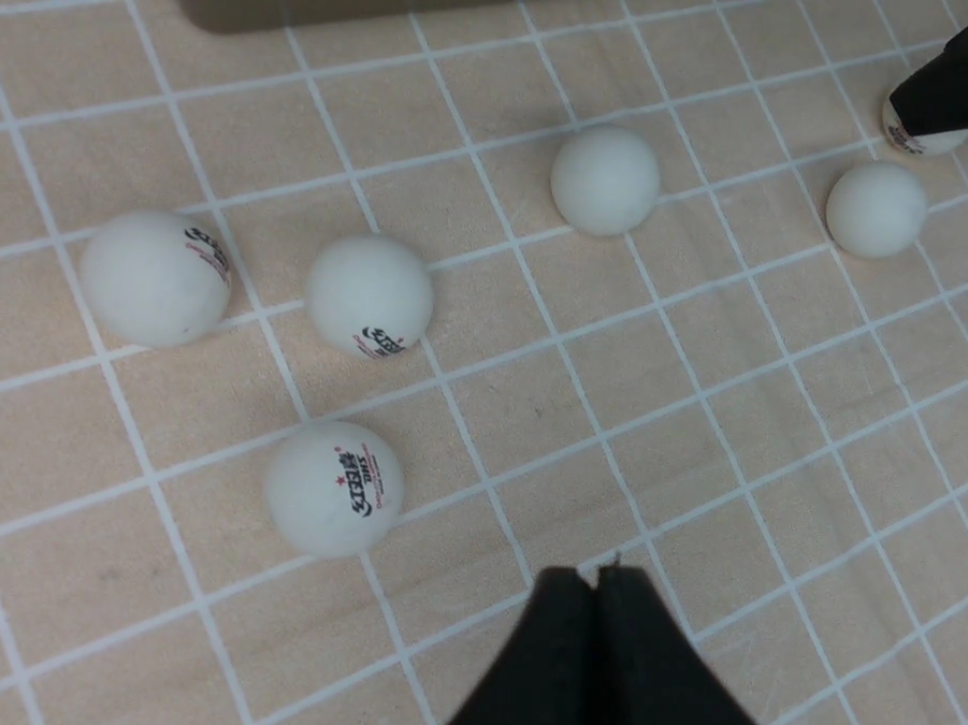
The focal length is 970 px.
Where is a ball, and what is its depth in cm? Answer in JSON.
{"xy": [153, 266], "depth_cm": 27.1}
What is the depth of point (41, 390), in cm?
28.6
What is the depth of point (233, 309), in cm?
31.5
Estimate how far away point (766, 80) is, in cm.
44.2
